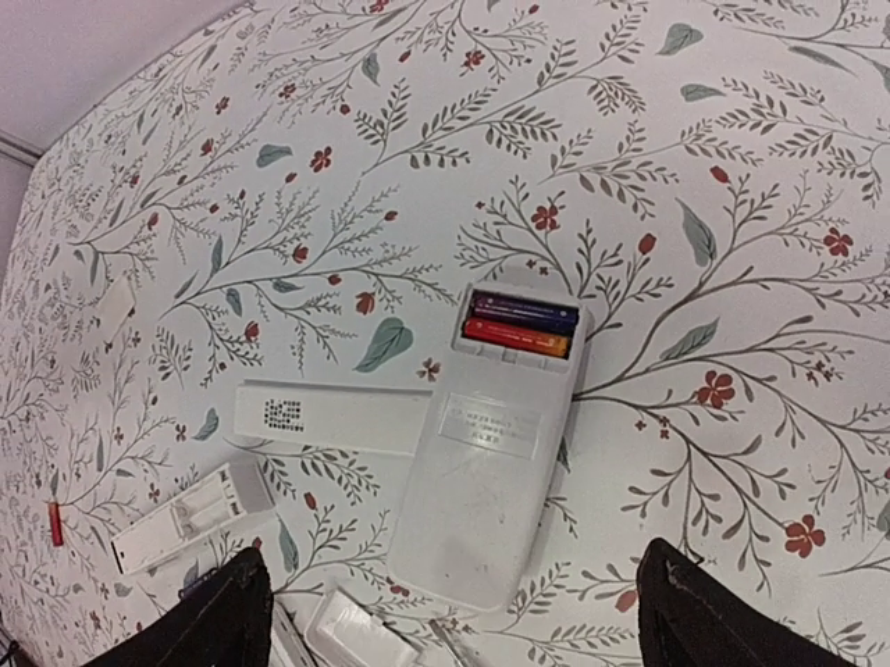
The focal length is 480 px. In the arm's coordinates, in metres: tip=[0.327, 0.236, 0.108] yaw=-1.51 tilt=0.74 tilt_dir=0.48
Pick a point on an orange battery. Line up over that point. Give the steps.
Orange battery: pixel (480, 330)
Where the gripper would land: (526, 515)
Offset right in the image ≈ -0.018 m
Offset up in the image ≈ 0.073 m
Image right, in the arm's axes = (cos(yaw), sin(yaw)) = (cos(-1.51), sin(-1.51)) = (0.061, -0.998)
Image up, in the arm's axes = (-sin(yaw), cos(yaw)) = (0.998, 0.061)
Move = offset right · image right + offset up · image up = -0.018 · (0.061, -0.998) + 0.073 · (0.998, 0.061) = (0.072, 0.022) m
Target = tip + move = (0.327, 0.236) + (0.072, 0.022) = (0.399, 0.258) m
Distance to move = √(0.072² + 0.022²) = 0.075 m
Lined up before moving (within 0.02 m)? 0.075 ≥ 0.02, so no
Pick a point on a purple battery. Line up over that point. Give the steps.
Purple battery: pixel (538, 316)
Where the gripper would land: (526, 515)
Offset right in the image ≈ 0.006 m
Offset up in the image ≈ 0.078 m
Image right, in the arm's axes = (cos(yaw), sin(yaw)) = (cos(-1.51), sin(-1.51)) = (0.061, -0.998)
Image up, in the arm's axes = (-sin(yaw), cos(yaw)) = (0.998, 0.061)
Move = offset right · image right + offset up · image up = 0.006 · (0.061, -0.998) + 0.078 · (0.998, 0.061) = (0.078, -0.001) m
Target = tip + move = (0.327, 0.236) + (0.078, -0.001) = (0.405, 0.235) m
Distance to move = √(0.078² + (-0.001)²) = 0.078 m
Lined up before moving (within 0.02 m)? 0.078 ≥ 0.02, so no
